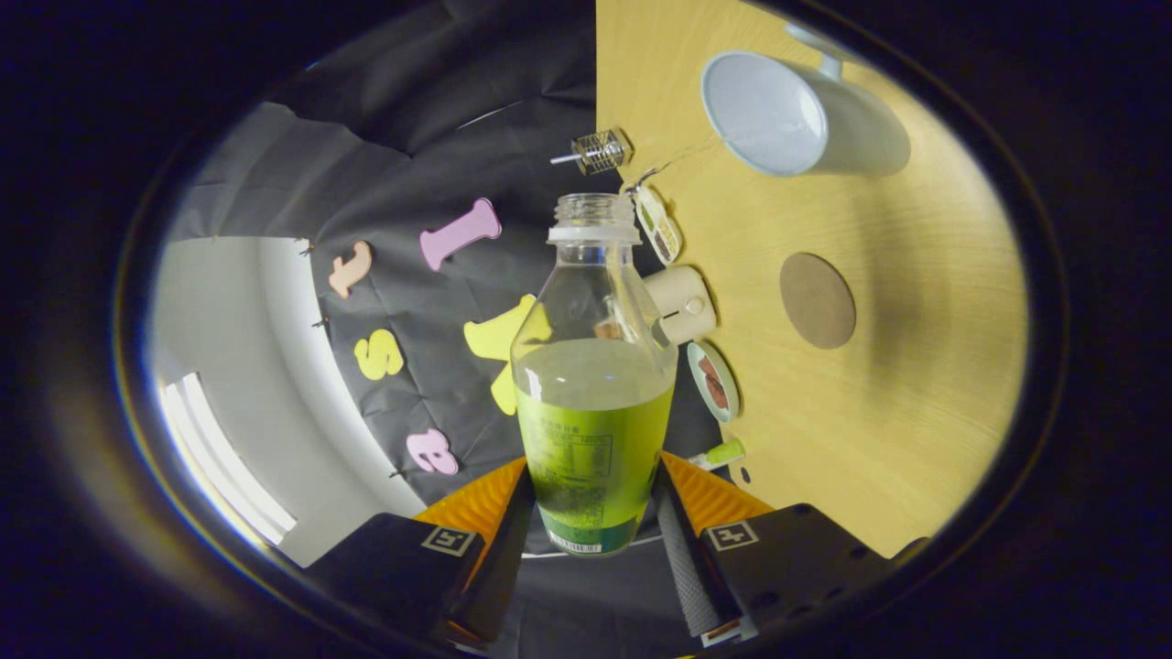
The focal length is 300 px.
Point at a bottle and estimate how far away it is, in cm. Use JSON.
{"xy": [596, 353], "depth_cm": 9.2}
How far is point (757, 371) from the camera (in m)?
0.469
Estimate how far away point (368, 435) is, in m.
0.968
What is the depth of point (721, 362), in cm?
58.4
